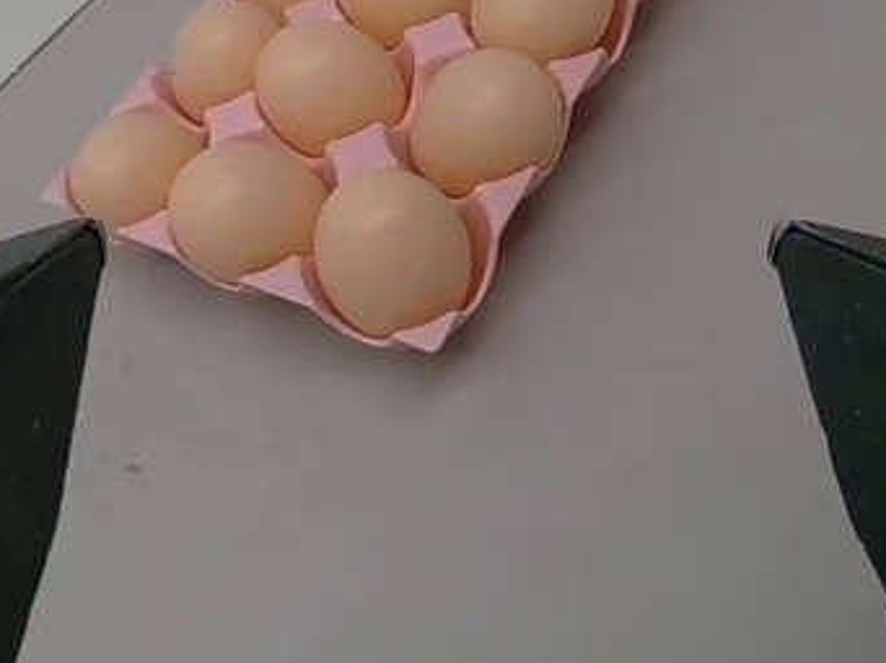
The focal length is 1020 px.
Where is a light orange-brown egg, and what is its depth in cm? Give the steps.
Pixel: (247, 200)
Edge pixels: (172, 234), (314, 179)
Size in pixels = √((314 - 172)² + (234 - 179)²) = 152 px
Physical size ≈ 4.0 cm
Depth = focal length · physical size / size in pixels = 1020 · 4.0 / 152 = 26.8 cm
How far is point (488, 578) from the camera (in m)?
0.220
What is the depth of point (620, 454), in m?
0.231
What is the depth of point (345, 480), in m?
0.244
